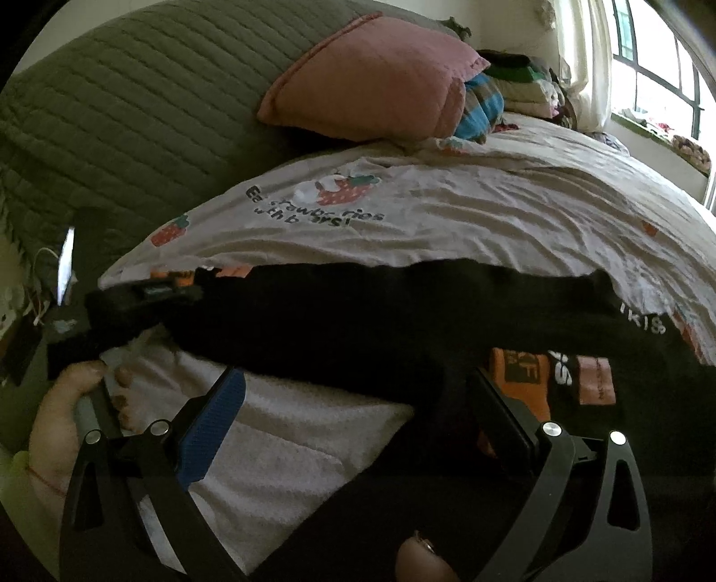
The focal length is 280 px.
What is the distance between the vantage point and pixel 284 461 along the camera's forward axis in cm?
15.0

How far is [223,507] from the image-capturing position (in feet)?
0.38

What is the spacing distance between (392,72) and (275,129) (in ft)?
1.00

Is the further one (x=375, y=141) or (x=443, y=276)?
(x=375, y=141)

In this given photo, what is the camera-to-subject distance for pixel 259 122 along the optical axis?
1.723 ft

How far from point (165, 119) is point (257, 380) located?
21.68 inches

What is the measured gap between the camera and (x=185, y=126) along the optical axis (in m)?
0.41

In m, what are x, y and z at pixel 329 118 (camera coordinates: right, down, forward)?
(-0.058, -0.384, 0.509)

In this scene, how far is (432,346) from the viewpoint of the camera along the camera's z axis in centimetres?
19.4

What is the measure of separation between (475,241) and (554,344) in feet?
0.53

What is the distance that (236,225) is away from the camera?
378 mm

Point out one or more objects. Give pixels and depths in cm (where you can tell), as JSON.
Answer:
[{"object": "green quilted headboard", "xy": [112, 112]}, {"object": "strawberry-print bed sheet", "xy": [492, 224], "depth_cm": 32.1}, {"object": "bright window", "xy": [649, 67]}, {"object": "pink pillow", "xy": [372, 81], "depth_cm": 45.4}]

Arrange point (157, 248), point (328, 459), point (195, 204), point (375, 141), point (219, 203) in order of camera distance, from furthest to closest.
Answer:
1. point (375, 141)
2. point (195, 204)
3. point (219, 203)
4. point (157, 248)
5. point (328, 459)

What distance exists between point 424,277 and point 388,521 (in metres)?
0.21

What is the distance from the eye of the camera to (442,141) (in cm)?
46.1

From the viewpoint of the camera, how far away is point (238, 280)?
279mm

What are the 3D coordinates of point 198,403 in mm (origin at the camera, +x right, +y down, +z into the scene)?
(-57, 39, 82)

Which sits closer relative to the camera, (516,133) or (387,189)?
(387,189)
